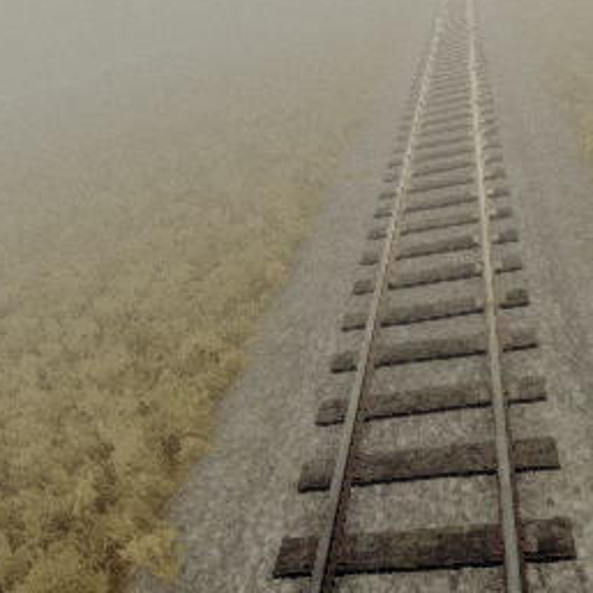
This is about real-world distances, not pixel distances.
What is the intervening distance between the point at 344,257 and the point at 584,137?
24.6ft

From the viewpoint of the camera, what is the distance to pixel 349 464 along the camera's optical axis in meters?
7.26

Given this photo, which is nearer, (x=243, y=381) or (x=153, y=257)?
(x=243, y=381)

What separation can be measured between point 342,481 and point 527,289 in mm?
4342

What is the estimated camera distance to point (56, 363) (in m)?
13.0

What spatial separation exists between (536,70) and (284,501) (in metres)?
19.9

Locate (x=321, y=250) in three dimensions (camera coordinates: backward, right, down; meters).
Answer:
(-13.49, 0.50, -0.83)

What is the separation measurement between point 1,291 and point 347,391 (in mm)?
9933

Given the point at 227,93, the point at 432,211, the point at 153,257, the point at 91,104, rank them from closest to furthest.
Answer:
the point at 432,211, the point at 153,257, the point at 227,93, the point at 91,104

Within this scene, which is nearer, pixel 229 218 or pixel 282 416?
pixel 282 416

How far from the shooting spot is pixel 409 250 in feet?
38.9

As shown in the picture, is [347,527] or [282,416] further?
[282,416]

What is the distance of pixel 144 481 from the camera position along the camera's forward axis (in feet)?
27.9

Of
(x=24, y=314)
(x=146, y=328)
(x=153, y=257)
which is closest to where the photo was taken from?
(x=146, y=328)

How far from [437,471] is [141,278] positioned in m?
8.89

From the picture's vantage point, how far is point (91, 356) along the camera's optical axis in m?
13.1

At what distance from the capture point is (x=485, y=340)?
28.6 ft

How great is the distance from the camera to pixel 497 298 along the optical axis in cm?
958

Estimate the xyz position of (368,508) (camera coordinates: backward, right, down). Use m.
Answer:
(-6.74, 0.68, 1.97)

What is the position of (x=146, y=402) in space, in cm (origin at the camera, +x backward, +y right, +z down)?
(-1055, -209, 151)

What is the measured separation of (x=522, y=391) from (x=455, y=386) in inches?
29.3
